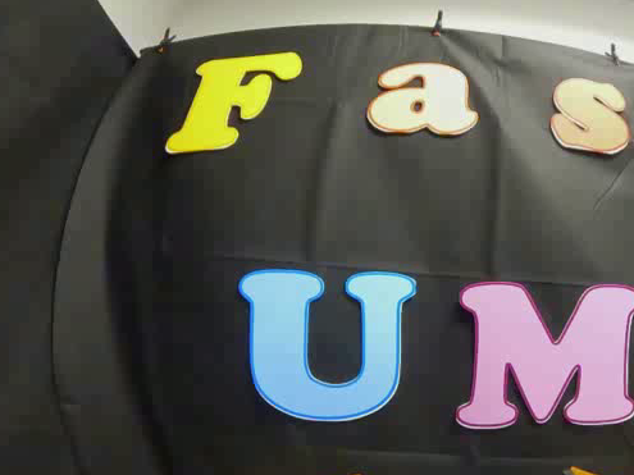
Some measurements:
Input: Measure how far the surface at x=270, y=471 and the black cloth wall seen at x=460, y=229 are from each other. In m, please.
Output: 0.697 m.
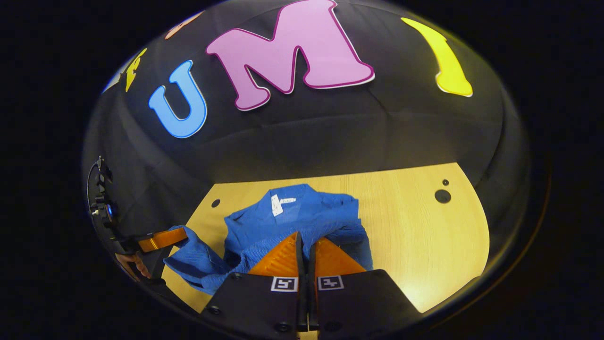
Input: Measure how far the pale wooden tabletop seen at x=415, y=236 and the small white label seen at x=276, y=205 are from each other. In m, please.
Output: 0.417 m.
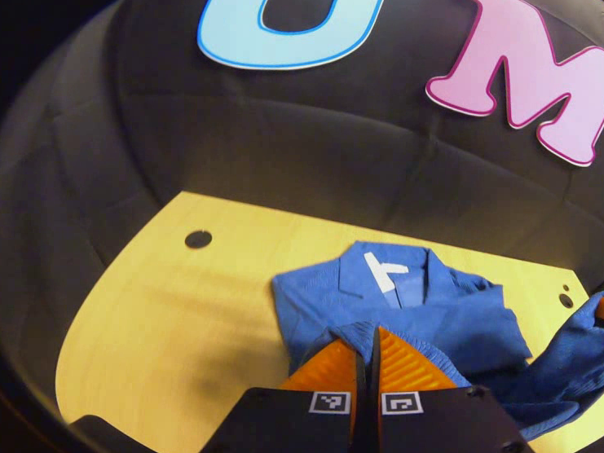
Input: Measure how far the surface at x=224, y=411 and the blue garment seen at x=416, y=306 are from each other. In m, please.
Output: 0.342 m.
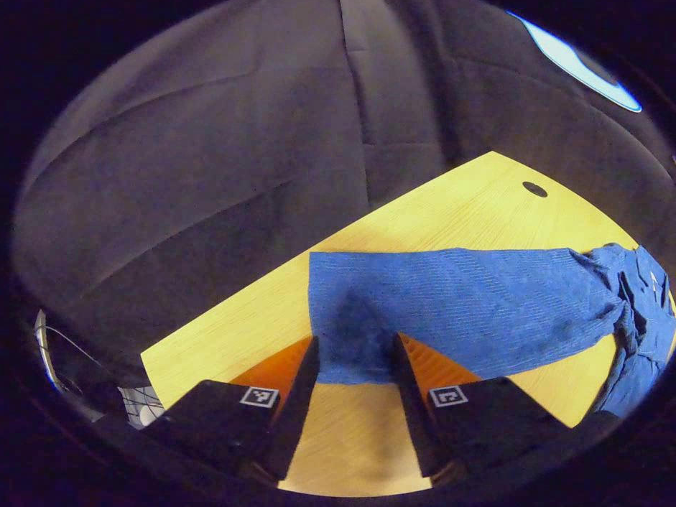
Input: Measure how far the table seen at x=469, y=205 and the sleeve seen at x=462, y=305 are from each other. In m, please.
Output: 0.164 m.
